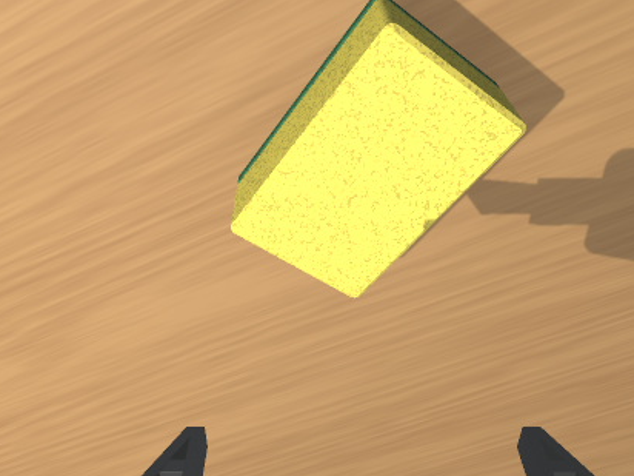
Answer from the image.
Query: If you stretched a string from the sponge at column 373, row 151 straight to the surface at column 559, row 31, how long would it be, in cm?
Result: 8.1cm
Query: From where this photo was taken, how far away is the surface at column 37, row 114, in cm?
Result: 22.4cm
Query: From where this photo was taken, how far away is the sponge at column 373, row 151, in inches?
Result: 7.7in
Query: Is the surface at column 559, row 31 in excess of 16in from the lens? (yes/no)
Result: no
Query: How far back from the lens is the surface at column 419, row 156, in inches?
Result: 7.8in
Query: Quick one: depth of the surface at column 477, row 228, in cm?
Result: 26.0cm
